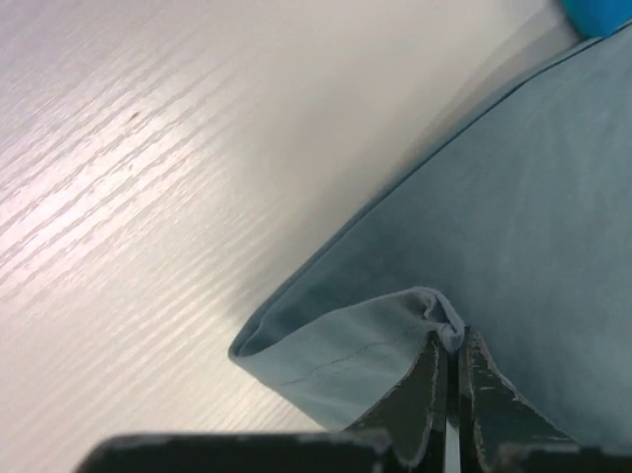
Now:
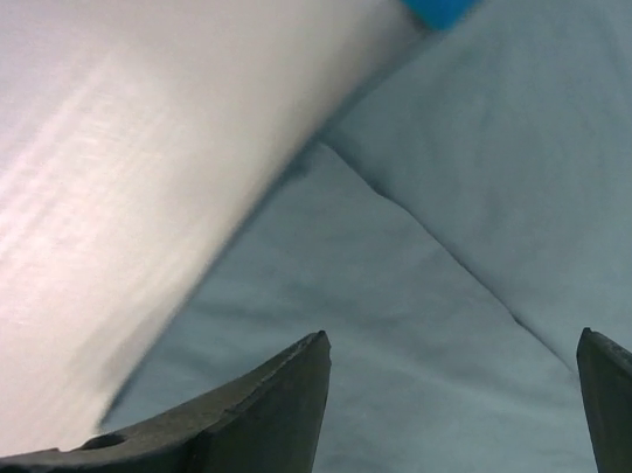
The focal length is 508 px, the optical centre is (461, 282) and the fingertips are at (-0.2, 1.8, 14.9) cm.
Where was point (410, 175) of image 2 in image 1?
[539, 162]
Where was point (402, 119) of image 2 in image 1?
[542, 113]
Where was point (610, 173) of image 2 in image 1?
out of view
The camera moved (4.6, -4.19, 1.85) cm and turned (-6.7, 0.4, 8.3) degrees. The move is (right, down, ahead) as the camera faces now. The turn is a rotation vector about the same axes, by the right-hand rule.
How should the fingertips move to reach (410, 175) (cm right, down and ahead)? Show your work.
Same point in image 1: (539, 162)
Lens distortion: small
Corrected for the turn = (539, 162) rotated by (6.7, -0.4, -8.3) degrees = (515, 87)
Disparity in x = 515 - 410 = 105 px
Pixels from centre = 515 - 461 = 54 px
Depth = (focal length * move right - pixels from centre * move ahead) / disparity = (508 * 4.6 - 54 * 1.85) / 105 = (2336.8 - 99.9) / 105 = 2236.9 / 105 = 21.3 cm
Right of the camera = (x - centre x) * depth / focal length = (410 - 461) * 21.3 / 508 = -2.1 cm
Down from the camera = (y - centre y) * depth / focal length = (175 - 282) * 21.3 / 508 = -4.5 cm
Offset = (right, down, depth) - fingertips = (-2.1, -4.5, 21.3) - (-0.2, 1.8, 14.9) = (-1.9, -6.3, 6.4) cm
Would closing now pinch that exact spot? no
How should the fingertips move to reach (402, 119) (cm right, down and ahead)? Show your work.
Same point in image 1: (542, 113)
Lens distortion: small
Corrected for the turn = (542, 113) rotated by (6.7, -0.4, -8.3) degrees = (511, 34)
Disparity in x = 511 - 402 = 109 px
Pixels from centre = 511 - 461 = 50 px
Depth = (focal length * move right - pixels from centre * move ahead) / disparity = (508 * 4.6 - 50 * 1.85) / 109 = (2336.8 - 92.5) / 109 = 2244.3 / 109 = 20.6 cm
Right of the camera = (x - centre x) * depth / focal length = (402 - 461) * 20.6 / 508 = -2.4 cm
Down from the camera = (y - centre y) * depth / focal length = (119 - 282) * 20.6 / 508 = -6.6 cm
Offset = (right, down, depth) - fingertips = (-2.4, -6.6, 20.6) - (-0.2, 1.8, 14.9) = (-2.2, -8.4, 5.7) cm
Would closing now pinch that exact spot? no
